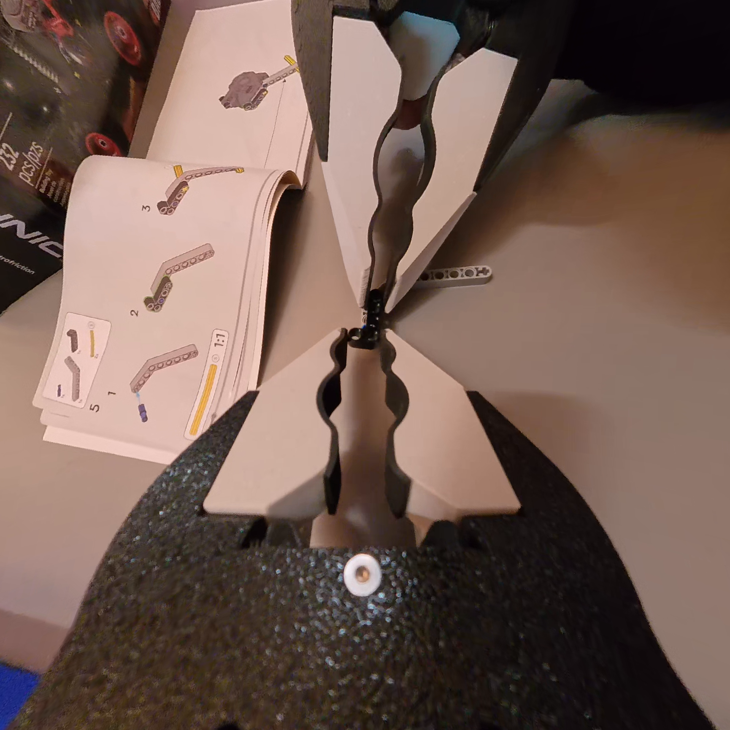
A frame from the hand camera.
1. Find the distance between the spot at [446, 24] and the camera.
Maybe 11.3 centimeters.
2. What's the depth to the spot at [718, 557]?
Maybe 12.8 centimeters.
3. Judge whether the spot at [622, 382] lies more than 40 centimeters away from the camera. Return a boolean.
False
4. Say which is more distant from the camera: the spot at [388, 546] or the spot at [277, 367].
It would be the spot at [277, 367].
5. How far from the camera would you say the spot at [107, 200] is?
I'd say 18.2 centimeters.
